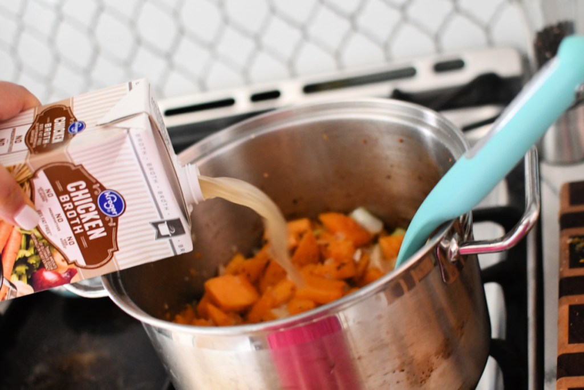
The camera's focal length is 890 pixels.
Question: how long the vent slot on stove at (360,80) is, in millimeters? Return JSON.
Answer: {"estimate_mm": 102}

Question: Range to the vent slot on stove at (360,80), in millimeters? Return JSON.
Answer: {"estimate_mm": 804}

